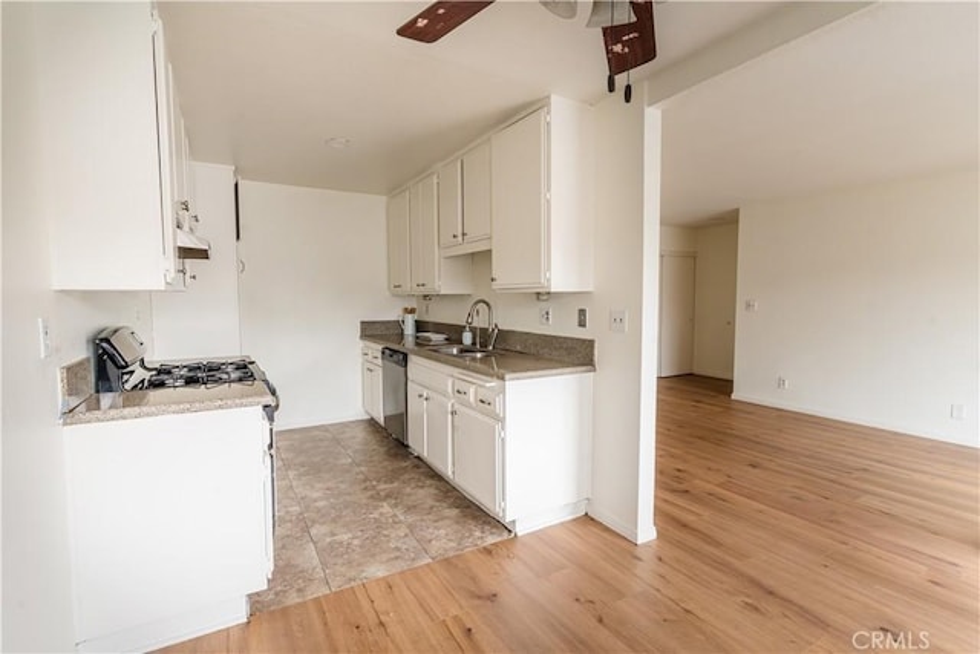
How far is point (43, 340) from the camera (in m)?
1.426
